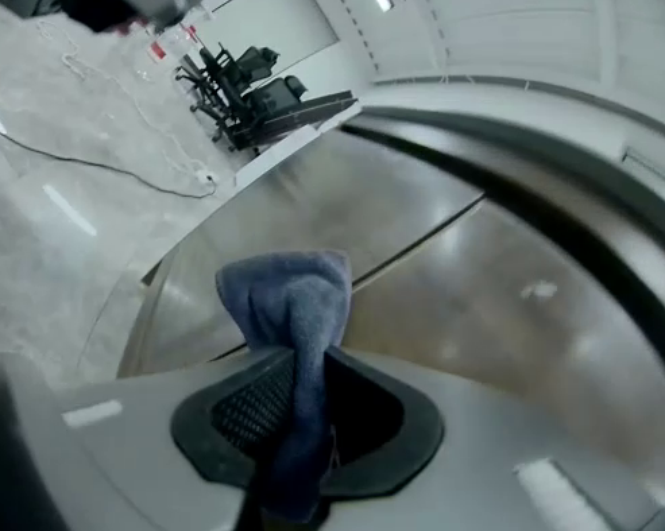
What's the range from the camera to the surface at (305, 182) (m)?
The camera is 0.275 m from the surface at (305, 182).

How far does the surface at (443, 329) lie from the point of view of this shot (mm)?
I'd estimate 97 mm.

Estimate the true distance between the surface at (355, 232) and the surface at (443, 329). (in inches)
I'd say 4.0 in.

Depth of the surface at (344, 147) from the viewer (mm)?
Its depth is about 294 mm.

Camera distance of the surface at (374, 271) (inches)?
About 5.5 in from the camera.

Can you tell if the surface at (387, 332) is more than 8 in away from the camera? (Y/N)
N

